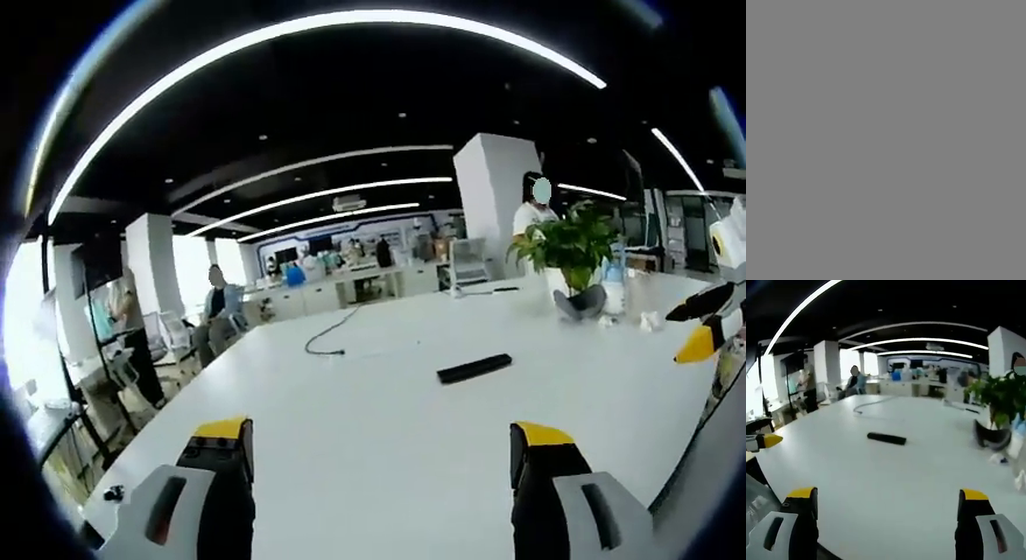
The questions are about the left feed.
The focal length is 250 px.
<question>Work out which of the black remote control at <476, 369> and the potted green plant at <574, 258> is closer to the camera. Reply in plain English.</question>
<answer>The closer one is the black remote control.</answer>
<question>What is the Euclidean distance between the surface at <547, 244> and the black remote control at <476, 369>? Reply in plain English.</question>
<answer>Roughly 481 millimetres.</answer>
<question>Which one's further back, the white table at <373, 408> or the surface at <319, 317>? Reply in plain English.</question>
<answer>The surface at <319, 317>, I'd say.</answer>
<question>the camera and the surface at <484, 249> less than 6000 millimetres apart?</question>
<answer>yes</answer>
